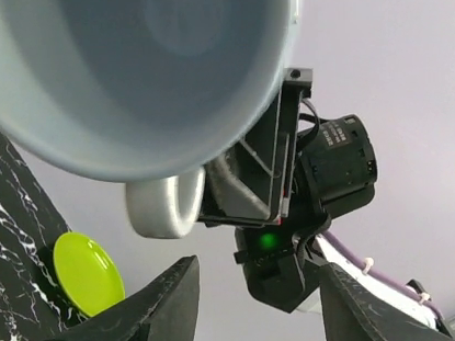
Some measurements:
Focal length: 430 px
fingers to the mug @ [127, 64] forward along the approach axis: 1.4 inches
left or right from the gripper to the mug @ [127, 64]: Left
